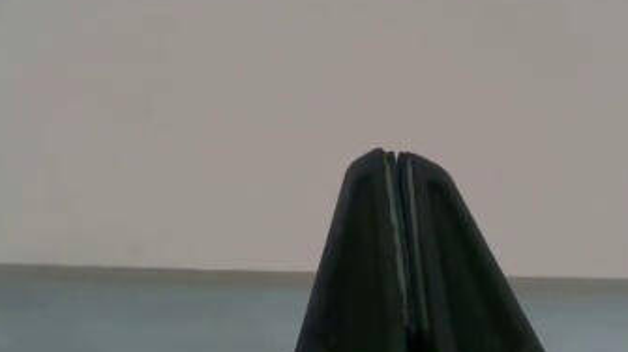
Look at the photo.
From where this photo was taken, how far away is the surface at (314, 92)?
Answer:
It's about 38.6 centimeters away.
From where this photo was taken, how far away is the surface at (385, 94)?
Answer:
It's about 38.2 centimeters away.
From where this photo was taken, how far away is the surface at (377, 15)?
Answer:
It's about 43.5 centimeters away.
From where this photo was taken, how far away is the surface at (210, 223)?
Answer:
It's about 33.8 centimeters away.
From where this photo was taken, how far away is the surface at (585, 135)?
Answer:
It's about 35.3 centimeters away.
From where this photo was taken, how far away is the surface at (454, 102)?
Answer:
It's about 37.5 centimeters away.
